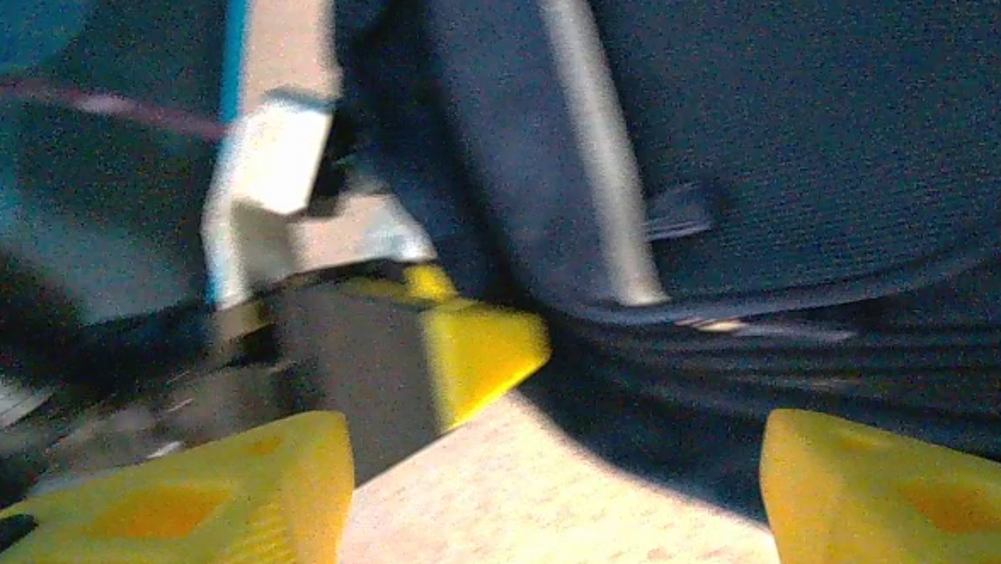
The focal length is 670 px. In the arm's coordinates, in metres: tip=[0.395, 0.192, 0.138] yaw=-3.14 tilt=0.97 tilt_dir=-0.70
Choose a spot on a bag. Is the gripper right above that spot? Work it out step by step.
Bag: at (703, 60)
Spot straight below the gripper: (854, 368)
Error right in the image ≈ -0.024 m
Error up in the image ≈ 0.075 m
Image right, in the arm's axes = (cos(yaw), sin(yaw)) = (cos(-3.14), sin(-3.14)) = (-1.000, -0.002)
Image up, in the arm's axes = (-sin(yaw), cos(yaw)) = (0.002, -1.000)
Move = error right × image right + error up × image up = -0.024 × (-1.000, -0.002) + 0.075 × (0.002, -1.000) = (0.024, -0.075) m
Target = tip + move = (0.395, 0.192) + (0.024, -0.075) = (0.419, 0.117) m
Distance to move = √(0.024² + (-0.075)²) = 0.079 m
Lined up (within 0.02 m)? 0.079 ≥ 0.02, so no
